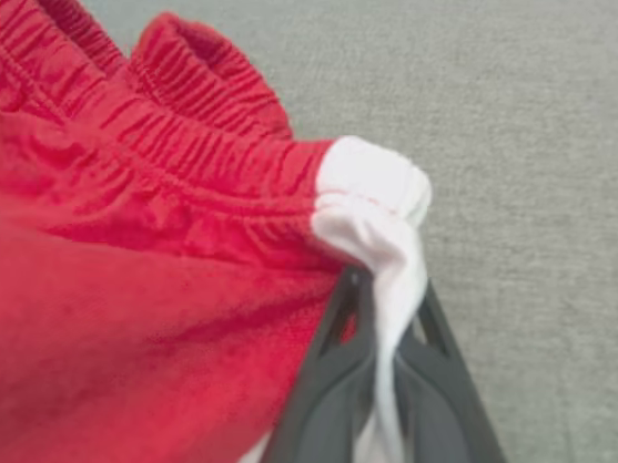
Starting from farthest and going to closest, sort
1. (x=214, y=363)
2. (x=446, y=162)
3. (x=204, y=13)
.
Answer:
1. (x=204, y=13)
2. (x=446, y=162)
3. (x=214, y=363)

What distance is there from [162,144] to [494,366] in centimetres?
9.8

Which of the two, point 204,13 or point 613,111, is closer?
point 613,111

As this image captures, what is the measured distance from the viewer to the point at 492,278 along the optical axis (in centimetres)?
12.3

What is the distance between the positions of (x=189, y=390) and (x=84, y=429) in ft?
0.065

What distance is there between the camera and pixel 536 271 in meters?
0.122

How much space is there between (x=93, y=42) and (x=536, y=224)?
0.144 metres

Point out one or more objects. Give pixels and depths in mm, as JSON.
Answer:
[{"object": "waistband", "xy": [125, 106], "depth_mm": 157}]

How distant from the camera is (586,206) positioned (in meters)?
0.134

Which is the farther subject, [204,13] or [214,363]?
[204,13]

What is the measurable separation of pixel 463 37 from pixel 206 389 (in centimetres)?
16.3

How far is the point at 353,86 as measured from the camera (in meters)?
0.187

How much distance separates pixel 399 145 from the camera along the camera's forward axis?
160 millimetres

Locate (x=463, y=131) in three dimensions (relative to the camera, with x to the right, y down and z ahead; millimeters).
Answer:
(47, -31, 162)

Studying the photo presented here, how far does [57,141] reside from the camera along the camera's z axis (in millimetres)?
158

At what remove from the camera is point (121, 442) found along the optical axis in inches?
4.07

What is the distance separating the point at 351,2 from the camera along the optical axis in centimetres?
23.9

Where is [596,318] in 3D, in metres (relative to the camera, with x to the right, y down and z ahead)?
(0.064, 0.019, 0.111)
